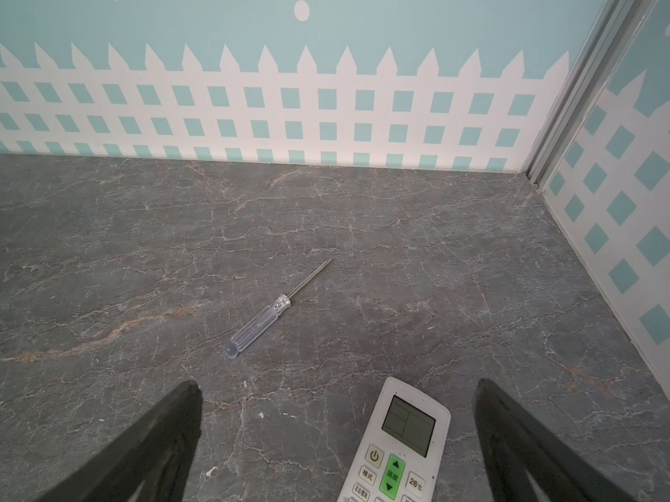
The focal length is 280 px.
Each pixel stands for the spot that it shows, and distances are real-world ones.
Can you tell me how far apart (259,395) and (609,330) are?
1.139 feet

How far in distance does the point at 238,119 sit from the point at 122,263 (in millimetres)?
280

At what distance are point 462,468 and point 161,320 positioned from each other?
30.2 cm

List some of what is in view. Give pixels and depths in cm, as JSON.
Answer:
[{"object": "screwdriver", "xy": [261, 323], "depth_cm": 28.2}]

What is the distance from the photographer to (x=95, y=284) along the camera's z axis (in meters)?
0.329

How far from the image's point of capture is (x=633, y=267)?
327 millimetres

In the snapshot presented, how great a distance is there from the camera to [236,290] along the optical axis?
1.055ft

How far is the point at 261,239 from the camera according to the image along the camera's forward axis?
37.1 centimetres

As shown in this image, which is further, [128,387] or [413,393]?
[128,387]

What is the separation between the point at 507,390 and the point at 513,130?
38.7 cm

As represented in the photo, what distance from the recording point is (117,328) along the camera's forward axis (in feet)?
0.964

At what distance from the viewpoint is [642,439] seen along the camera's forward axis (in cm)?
22.7

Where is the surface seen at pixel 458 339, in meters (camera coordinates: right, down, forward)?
(0.122, 0.082, 0.282)

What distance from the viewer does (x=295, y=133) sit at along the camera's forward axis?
1.603 ft

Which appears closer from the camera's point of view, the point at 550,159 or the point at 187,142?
the point at 550,159

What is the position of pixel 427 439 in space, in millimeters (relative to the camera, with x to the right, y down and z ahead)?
(69, 131, 215)

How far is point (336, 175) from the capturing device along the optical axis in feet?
1.509

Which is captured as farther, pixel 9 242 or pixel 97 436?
pixel 9 242
